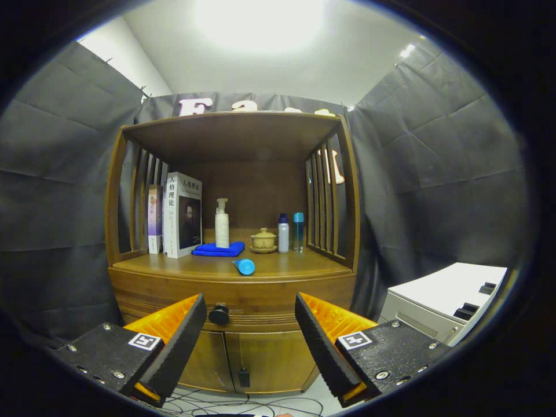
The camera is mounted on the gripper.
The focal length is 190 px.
Is the white pump bottle at 222,224 farther from the camera than the round dark knob at 218,314? Write 1 for yes and 0 for no.
Answer: 1
Which is at less depth: the folded blue cloth at 215,251 or the blue tube at 244,266?
Answer: The blue tube
Depth-wise, how much farther is the small lidded cup at 263,240 than the countertop at 290,266?
Answer: Approximately 14 centimetres
depth of the point at 399,292
Answer: Approximately 43 centimetres
Who is nearer to the camera, the point at 202,237 or the point at 244,75?
Answer: The point at 202,237
From the camera's viewpoint, is the point at 351,158 closer in than the point at 242,314? Write 1 for yes and 0 for no.
Answer: 0
At what distance from the camera does the point at 365,116 appear?
Answer: Approximately 125 centimetres
quick q: the point at 263,77 under 90 centimetres from the cam? Write 1 for yes and 0 for no.
Answer: 0
